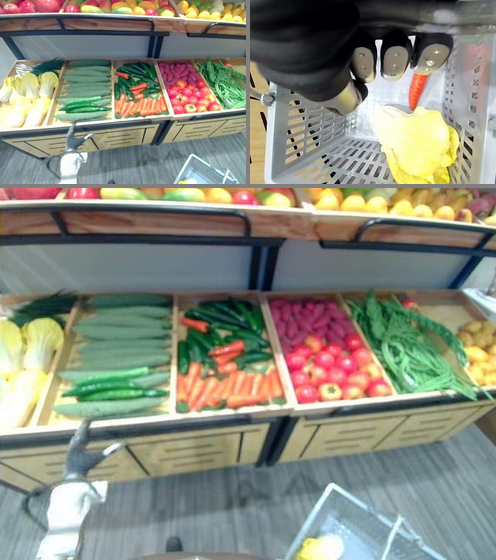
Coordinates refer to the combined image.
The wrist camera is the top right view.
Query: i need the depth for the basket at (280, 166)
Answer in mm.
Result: 244 millimetres
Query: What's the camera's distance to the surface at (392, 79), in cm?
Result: 11.1 centimetres
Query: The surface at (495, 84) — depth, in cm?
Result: 14.7 centimetres
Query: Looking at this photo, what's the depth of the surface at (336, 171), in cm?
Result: 26.4 centimetres
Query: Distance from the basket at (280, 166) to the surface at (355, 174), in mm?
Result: 115 millimetres
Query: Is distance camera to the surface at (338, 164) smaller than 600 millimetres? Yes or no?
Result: yes
